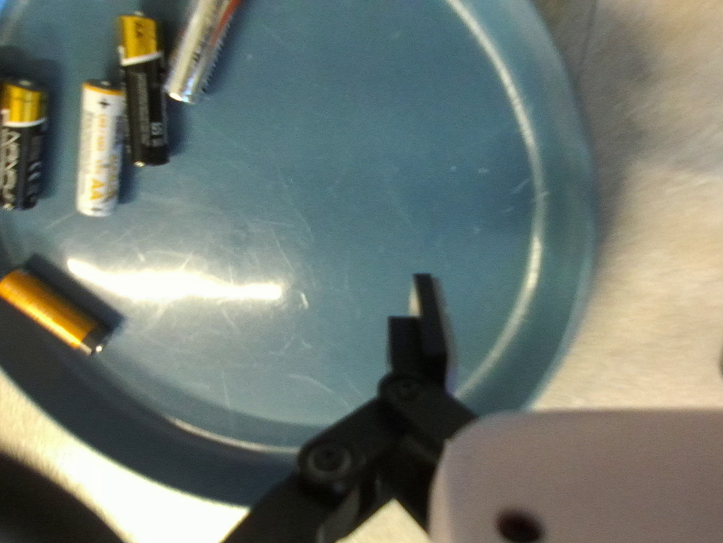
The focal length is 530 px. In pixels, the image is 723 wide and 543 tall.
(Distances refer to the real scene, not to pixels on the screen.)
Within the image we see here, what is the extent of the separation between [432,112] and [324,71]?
0.130 feet

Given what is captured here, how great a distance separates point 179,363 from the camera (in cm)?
24.4

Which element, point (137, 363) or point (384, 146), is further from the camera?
point (137, 363)

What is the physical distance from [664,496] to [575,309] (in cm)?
13.1

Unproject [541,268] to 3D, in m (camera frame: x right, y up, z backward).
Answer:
(0.067, 0.001, -0.198)

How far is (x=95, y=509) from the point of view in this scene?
0.29 m

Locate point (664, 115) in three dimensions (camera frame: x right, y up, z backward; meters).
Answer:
(0.098, 0.050, -0.172)

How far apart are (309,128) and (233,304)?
83 mm

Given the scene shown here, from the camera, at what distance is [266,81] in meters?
0.18

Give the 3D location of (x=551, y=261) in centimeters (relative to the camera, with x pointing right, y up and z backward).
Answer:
(6.9, 0.4, -19.4)

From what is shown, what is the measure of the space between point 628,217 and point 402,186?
8.0cm

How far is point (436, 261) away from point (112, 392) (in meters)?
0.17

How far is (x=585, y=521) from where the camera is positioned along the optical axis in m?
0.06

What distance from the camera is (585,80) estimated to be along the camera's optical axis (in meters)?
0.17

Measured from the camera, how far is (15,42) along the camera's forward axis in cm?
18.8

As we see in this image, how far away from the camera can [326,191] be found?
0.653ft

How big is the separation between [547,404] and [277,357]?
0.12m

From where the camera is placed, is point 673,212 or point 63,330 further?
point 63,330

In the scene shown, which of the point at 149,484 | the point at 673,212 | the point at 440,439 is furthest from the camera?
the point at 149,484

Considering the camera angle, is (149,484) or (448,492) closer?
(448,492)

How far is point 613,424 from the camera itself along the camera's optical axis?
0.254ft

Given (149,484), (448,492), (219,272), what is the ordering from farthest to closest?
(149,484), (219,272), (448,492)

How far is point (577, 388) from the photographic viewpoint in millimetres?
218
